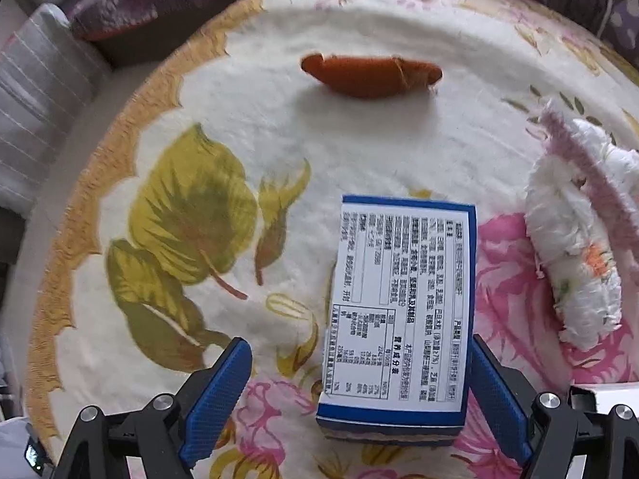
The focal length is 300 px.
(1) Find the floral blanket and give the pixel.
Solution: (x=209, y=243)
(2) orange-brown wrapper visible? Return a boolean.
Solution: true
